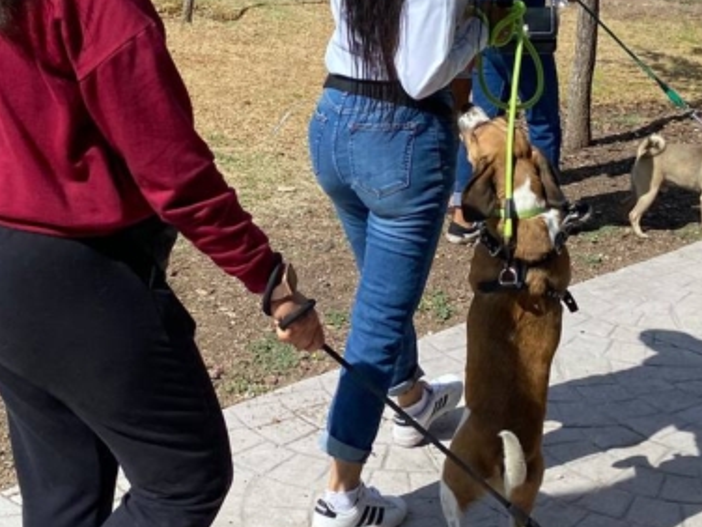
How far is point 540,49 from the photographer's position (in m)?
5.82

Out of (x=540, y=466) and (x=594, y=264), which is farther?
(x=594, y=264)

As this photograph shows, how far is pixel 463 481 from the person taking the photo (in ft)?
11.5

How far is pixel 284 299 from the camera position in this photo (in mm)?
2659

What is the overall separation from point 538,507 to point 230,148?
4.06m

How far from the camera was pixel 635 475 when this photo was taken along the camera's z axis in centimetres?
432

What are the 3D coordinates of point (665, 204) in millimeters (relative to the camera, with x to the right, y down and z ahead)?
(1765, -332, 7491)

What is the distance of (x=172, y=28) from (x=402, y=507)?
7413 millimetres

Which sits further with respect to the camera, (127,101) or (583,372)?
(583,372)

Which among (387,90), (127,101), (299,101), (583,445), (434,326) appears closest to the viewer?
(127,101)

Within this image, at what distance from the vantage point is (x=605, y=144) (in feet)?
27.4

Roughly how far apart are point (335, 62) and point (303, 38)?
289 inches

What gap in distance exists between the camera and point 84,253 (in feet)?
8.04

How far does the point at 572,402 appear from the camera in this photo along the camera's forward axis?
4.81 metres

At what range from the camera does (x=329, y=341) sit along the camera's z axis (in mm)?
5333

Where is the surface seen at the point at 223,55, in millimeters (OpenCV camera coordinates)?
(-963, -1568, 9964)

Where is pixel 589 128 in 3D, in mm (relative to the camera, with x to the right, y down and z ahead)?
(1464, -834, 8185)

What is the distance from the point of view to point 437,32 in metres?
3.34

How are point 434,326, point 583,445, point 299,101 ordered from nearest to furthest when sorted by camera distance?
point 583,445 < point 434,326 < point 299,101

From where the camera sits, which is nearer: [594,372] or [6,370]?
[6,370]

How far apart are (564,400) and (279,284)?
7.89ft

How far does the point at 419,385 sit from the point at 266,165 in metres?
3.25

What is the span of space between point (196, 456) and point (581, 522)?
1.76m
